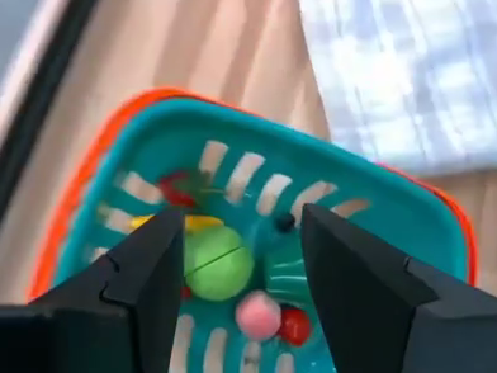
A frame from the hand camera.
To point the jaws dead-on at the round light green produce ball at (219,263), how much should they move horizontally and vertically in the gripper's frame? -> Left 0.2 in, down 4.1 in.
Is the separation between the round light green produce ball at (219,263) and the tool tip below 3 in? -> No.
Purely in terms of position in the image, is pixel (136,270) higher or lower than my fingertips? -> Lower.
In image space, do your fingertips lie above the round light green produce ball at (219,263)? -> Yes.
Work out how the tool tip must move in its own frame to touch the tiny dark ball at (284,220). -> Right 1.7 in, down 3.9 in, forward 7.1 in.
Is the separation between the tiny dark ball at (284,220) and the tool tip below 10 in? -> Yes.
